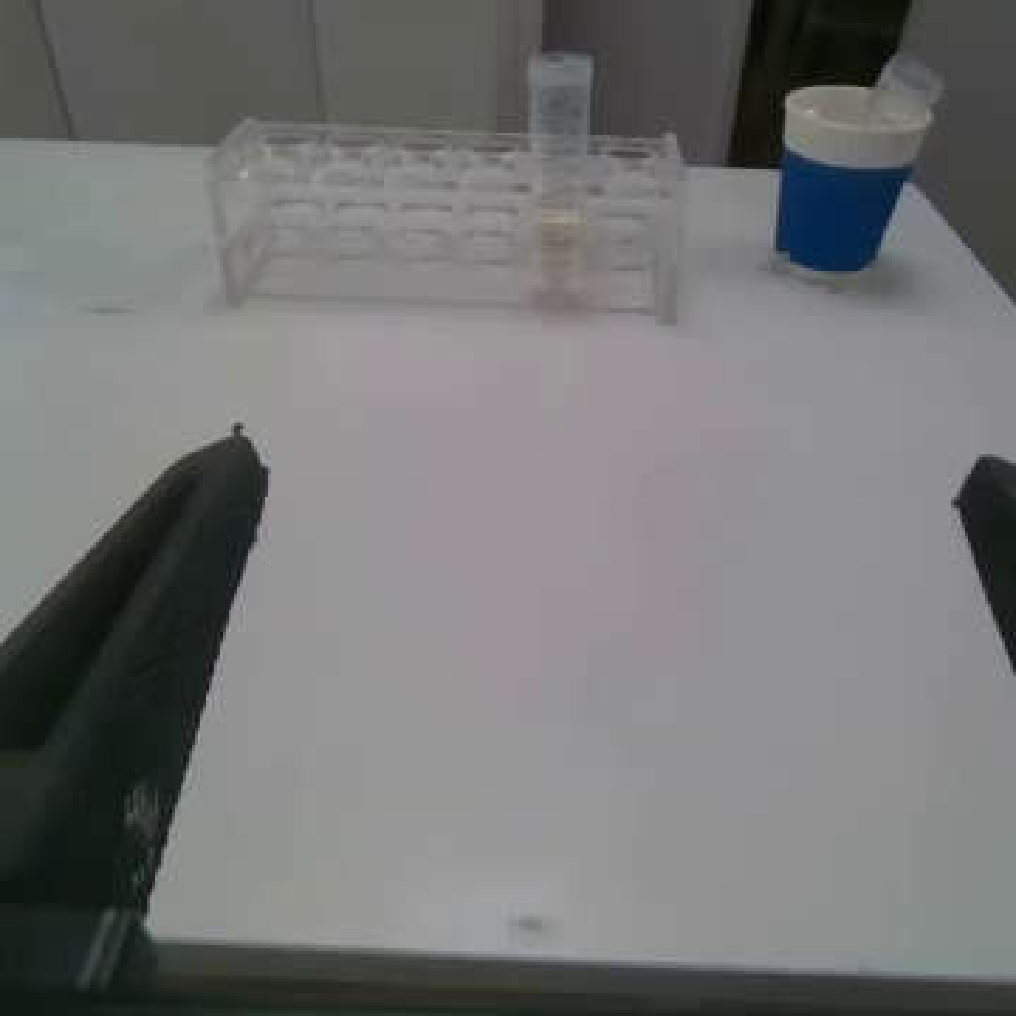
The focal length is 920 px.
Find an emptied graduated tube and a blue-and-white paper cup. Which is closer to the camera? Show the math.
Emptied graduated tube: pixel (557, 69), depth ≈ 42.8 cm
Blue-and-white paper cup: pixel (845, 153), depth ≈ 47.5 cm
Depths: 42.8 < 47.5
Closer: emptied graduated tube
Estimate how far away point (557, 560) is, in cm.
34.0
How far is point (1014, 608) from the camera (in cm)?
10.5
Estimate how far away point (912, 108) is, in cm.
47.5
